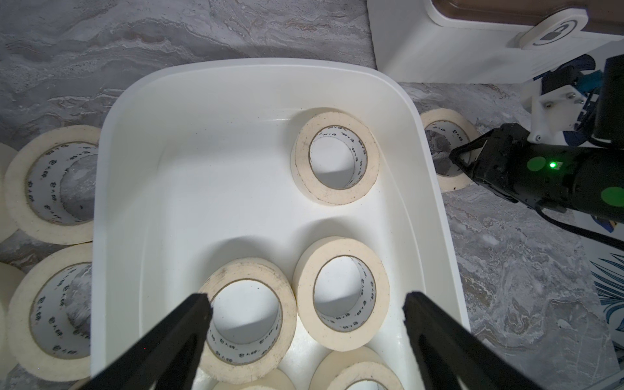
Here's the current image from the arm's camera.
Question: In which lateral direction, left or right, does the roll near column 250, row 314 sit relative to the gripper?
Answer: left

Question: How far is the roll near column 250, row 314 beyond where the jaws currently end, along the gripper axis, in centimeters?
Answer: 10.7 centimeters

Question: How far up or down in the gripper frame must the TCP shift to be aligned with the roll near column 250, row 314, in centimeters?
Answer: down by 16.5 centimeters

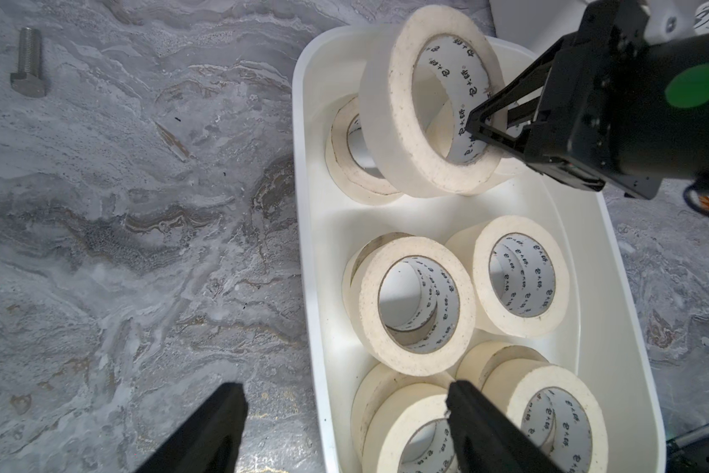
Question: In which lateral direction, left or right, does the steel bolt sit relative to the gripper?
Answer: left

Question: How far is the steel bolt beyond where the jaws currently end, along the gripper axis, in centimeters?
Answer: 24.9 centimeters

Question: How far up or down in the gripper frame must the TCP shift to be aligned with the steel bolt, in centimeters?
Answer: up by 10.6 centimeters

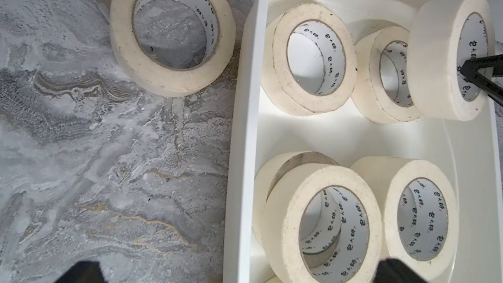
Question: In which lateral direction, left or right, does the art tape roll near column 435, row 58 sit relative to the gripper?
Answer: right

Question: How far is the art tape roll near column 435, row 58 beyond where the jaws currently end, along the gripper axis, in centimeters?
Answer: 22.5 centimeters

